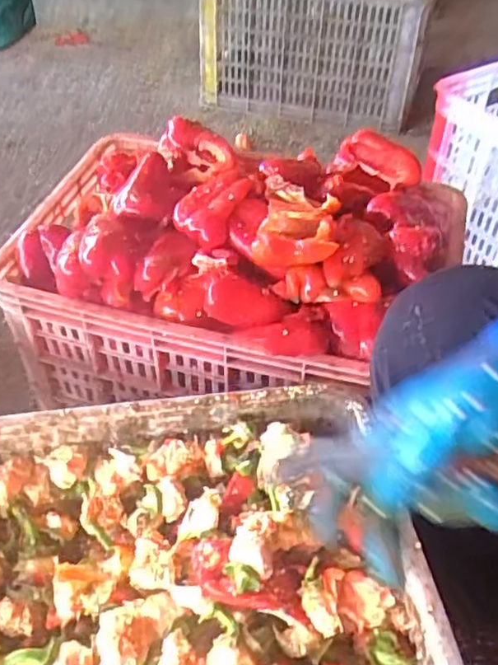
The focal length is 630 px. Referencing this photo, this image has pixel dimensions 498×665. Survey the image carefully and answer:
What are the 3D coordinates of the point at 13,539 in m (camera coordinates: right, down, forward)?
(-0.214, 0.188, 0.563)

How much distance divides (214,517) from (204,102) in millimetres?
1269

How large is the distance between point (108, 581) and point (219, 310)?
0.27 m

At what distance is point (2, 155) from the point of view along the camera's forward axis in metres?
1.34

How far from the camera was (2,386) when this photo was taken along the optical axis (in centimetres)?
94.8

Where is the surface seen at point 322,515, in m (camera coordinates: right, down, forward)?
(0.060, 0.152, 0.524)

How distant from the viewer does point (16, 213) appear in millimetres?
1320

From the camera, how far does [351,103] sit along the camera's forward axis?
5.065 feet

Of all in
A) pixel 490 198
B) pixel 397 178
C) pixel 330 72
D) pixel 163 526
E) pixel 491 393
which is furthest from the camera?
pixel 330 72

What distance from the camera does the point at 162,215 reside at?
2.381 feet

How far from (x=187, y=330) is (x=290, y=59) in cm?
107.5

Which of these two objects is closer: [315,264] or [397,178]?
[315,264]

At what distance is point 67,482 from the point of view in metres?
0.57

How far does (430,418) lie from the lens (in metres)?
0.34

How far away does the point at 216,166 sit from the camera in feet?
2.60

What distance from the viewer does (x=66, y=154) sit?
1.34 metres

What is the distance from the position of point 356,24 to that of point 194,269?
40.85 inches

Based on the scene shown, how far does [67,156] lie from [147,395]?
799mm

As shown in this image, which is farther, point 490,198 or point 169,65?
point 169,65

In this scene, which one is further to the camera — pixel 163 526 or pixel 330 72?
pixel 330 72

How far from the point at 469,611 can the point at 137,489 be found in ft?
1.38

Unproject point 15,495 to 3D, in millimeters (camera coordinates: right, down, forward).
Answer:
(-217, 152, 575)

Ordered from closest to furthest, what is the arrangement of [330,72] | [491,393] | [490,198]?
[491,393]
[490,198]
[330,72]
